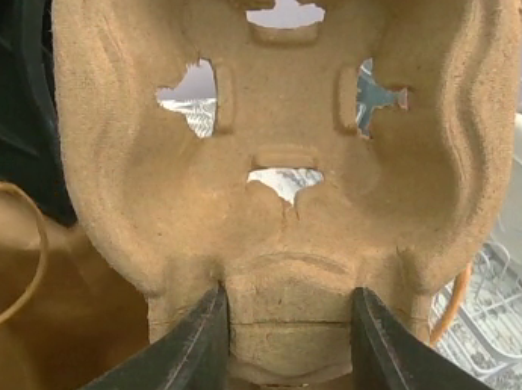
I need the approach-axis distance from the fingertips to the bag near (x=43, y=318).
approx. 2.6 inches
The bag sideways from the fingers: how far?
4.7 inches to the left
